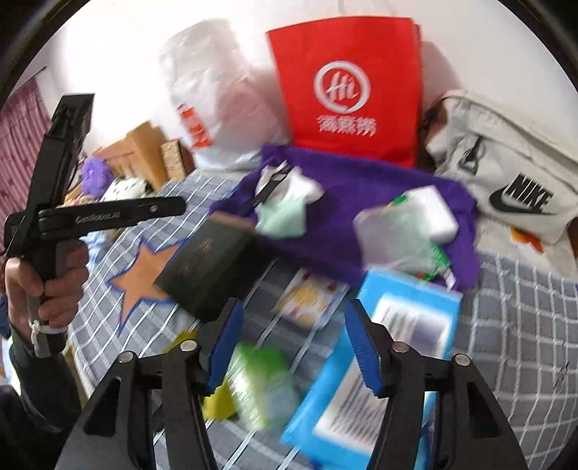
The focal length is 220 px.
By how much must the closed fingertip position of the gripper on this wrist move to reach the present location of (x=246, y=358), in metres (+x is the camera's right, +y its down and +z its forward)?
(-0.038, 0.053, 0.028)

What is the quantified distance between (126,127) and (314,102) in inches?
44.91

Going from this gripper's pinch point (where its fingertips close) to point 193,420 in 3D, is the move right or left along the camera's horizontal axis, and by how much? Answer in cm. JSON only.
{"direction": "left", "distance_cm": 2.8}

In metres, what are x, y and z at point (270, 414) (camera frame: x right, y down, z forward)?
(-0.017, 0.124, 0.129)

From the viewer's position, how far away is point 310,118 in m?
0.34

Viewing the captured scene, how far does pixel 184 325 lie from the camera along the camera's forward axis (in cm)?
23.9

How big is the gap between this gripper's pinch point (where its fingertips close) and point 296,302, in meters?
0.10

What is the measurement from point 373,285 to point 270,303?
0.392ft

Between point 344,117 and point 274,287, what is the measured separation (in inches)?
10.84

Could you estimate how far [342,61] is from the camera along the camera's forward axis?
0.753 feet

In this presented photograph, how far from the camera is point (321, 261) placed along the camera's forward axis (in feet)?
0.74

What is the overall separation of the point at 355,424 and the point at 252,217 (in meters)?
0.30

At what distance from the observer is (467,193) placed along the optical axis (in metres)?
0.24

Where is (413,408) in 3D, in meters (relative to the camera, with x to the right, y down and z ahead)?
(0.034, 0.046, 0.044)

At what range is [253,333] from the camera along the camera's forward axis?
0.22 meters

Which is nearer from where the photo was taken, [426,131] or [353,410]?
[353,410]

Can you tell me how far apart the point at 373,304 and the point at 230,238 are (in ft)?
0.52

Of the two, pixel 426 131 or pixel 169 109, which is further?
pixel 169 109

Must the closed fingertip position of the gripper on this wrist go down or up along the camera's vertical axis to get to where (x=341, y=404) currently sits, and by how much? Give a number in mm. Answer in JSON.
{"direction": "down", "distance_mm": 69}

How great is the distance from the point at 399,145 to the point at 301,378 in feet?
1.11

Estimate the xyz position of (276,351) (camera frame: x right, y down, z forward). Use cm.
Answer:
(-1.7, 10.3, 20.1)

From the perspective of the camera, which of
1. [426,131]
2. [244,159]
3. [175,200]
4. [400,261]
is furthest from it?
[244,159]

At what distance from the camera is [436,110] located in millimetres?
266

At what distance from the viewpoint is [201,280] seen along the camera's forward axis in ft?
0.67

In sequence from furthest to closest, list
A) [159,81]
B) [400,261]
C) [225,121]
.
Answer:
[159,81], [225,121], [400,261]

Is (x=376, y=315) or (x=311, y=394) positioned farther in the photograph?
(x=376, y=315)

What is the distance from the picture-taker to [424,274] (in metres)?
0.19
